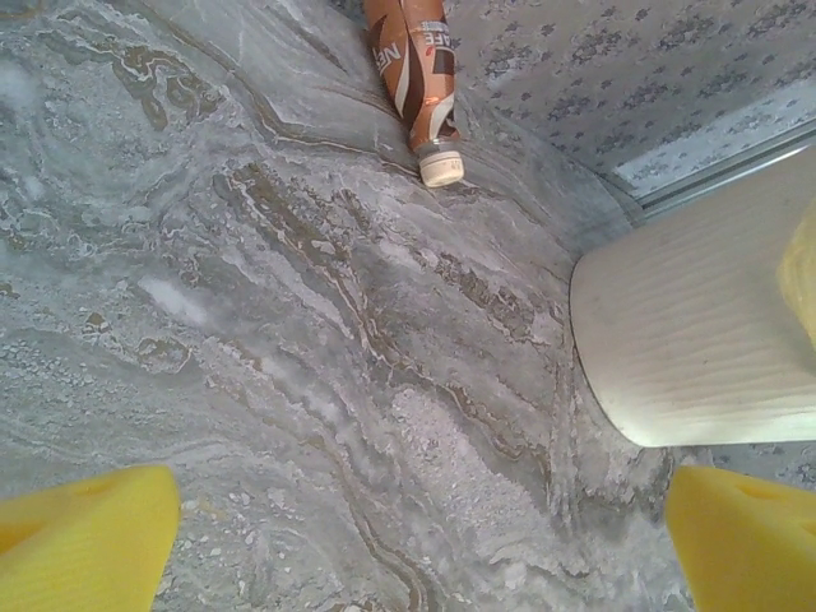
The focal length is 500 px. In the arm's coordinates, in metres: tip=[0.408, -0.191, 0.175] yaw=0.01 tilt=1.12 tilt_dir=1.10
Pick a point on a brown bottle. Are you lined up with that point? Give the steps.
Brown bottle: pixel (416, 78)
Where the gripper would land if it went straight down: (147, 528)
Gap right in the image ≈ 0.099 m
Gap up in the image ≈ 0.300 m
Image right, in the arm's axes = (cos(yaw), sin(yaw)) = (cos(0.01), sin(0.01)) = (1.000, 0.010)
Image up, in the arm's axes = (-sin(yaw), cos(yaw)) = (-0.010, 1.000)
Move = gap right × image right + gap up × image up = 0.099 × (1.000, 0.010) + 0.300 × (-0.010, 1.000) = (0.096, 0.301) m
New position = tip + move = (0.408, -0.191) + (0.096, 0.301) = (0.504, 0.110) m
Length of the move = √(0.096² + 0.301²) = 0.316 m
Lined up (within 0.02 m)? 0.316 ≥ 0.02, so no
